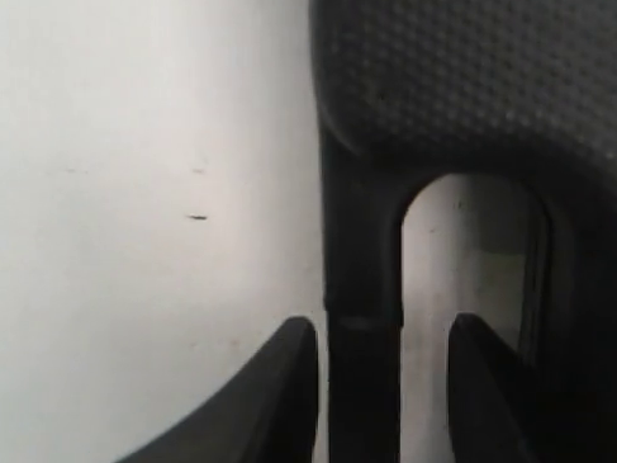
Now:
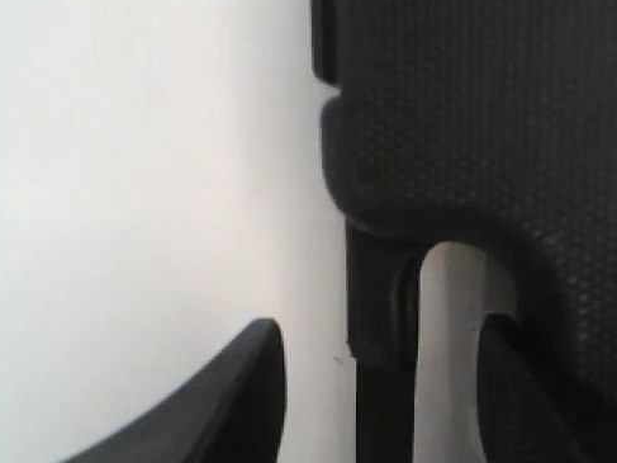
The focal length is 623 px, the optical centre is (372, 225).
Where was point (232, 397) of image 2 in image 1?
on the gripper
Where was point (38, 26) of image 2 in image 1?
out of view
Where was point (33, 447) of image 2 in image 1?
out of view
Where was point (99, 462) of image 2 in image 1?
on the gripper
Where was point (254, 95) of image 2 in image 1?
out of view
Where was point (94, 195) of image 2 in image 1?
out of view
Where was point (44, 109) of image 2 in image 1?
out of view
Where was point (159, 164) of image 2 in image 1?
out of view
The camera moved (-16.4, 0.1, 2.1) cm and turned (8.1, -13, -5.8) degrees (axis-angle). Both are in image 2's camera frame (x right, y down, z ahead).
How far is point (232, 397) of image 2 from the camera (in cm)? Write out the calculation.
Same point in image 1: it moves with the camera, so can't triangulate
Estimated depth ≈ 8.6 cm
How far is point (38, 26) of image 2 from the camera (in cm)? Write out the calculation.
Same point in image 1: out of view, so can't triangulate
Estimated depth ≈ 18.5 cm
